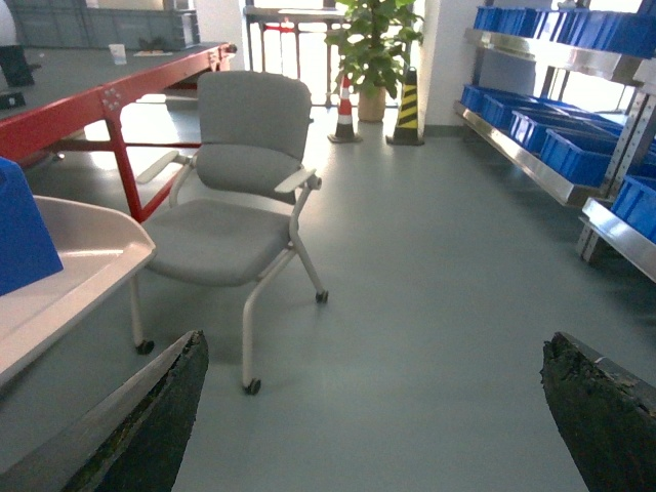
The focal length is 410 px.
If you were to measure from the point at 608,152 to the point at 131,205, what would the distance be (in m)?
2.29

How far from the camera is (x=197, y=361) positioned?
0.09 metres

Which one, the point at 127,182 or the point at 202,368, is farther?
the point at 127,182

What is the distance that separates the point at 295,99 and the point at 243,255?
538mm

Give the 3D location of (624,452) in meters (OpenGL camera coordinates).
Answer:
(0.052, -0.035, -0.073)

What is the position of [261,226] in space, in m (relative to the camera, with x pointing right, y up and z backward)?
(-0.237, 0.095, -1.312)

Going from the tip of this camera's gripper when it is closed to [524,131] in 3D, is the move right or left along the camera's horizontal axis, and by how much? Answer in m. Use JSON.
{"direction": "right", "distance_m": 1.088}

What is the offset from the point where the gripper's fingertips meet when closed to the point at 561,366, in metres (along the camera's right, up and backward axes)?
(0.041, -0.002, 0.011)

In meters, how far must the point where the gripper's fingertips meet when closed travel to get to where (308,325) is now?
1.48

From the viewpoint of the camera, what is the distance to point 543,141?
2.24 meters

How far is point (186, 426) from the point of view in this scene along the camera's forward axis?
88mm

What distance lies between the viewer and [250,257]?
1.15 metres

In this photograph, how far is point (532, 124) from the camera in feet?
7.50

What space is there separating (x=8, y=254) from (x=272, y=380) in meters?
1.12

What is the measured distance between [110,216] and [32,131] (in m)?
1.11

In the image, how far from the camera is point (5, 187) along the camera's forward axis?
0.27m

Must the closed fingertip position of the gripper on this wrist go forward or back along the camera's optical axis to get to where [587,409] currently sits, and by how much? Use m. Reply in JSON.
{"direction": "back", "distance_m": 0.020}

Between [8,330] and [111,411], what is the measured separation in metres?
0.24

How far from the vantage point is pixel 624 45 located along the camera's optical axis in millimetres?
1662

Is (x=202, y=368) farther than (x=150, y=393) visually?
Yes

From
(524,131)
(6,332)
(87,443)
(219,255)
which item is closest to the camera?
(87,443)

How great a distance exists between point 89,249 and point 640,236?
1.75 meters

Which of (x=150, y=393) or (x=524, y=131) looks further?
(x=524, y=131)

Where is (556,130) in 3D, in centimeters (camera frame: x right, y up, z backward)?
(117.2, 66.8, -216.9)

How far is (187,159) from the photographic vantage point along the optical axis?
4.787 feet

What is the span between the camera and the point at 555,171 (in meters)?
2.03

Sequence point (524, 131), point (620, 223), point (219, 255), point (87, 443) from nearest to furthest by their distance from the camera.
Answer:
point (87, 443), point (219, 255), point (620, 223), point (524, 131)
